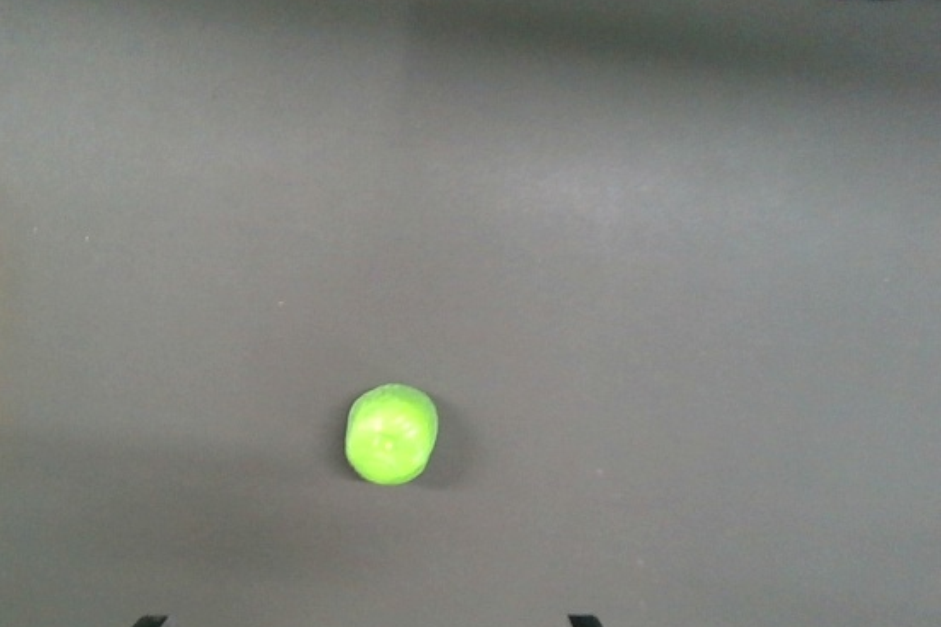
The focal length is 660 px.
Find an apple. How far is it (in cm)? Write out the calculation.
Location: (394, 433)
Opposite edges: (392, 384), (392, 484)
Apparent size = 484 - 384 = 100 px
True size: about 7.6 cm
Depth = focal length * true size / apparent size = 660 * 7.6 / 100 = 50.2 cm
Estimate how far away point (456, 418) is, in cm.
53.9
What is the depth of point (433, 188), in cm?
50.8
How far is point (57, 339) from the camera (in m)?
0.54
